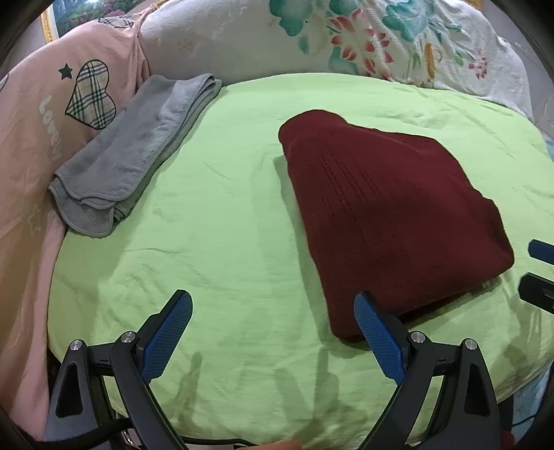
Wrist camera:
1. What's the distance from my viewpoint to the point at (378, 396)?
4.5 inches.
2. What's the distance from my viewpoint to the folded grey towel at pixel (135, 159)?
12.0 inches.
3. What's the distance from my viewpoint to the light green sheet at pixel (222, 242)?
8.8 inches.
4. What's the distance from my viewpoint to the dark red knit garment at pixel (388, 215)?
5.3 inches.
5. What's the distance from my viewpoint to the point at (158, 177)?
12.7 inches.
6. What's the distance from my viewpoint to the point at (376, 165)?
6.4 inches.
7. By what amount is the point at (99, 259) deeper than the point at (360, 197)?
3.6 inches.
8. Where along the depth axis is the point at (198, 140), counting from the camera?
14.7 inches.
